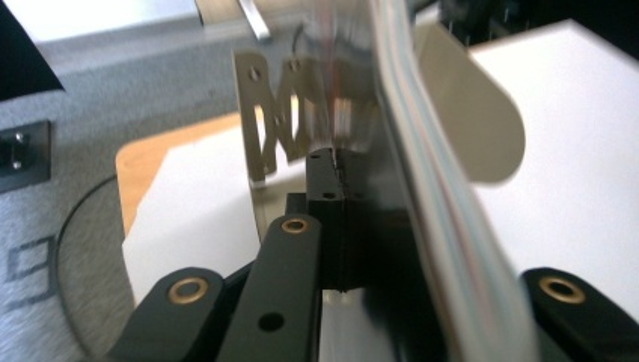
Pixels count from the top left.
Tell me whether the spot at (217, 85) is closer to the camera than the spot at (596, 68).

nope

The spot at (252, 15) or the spot at (110, 190): which one is farther away from the camera?

the spot at (252, 15)

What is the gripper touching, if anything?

Apparently a metal piece with cutouts, though it's hard to be sure

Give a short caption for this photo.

Close-up of a black gripper over a white surface

What's the range from the camera to the spot at (8, 127)?

129 centimeters

What's the depth of the spot at (279, 119) in this frame?

29 centimeters

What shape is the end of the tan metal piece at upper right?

Rounded

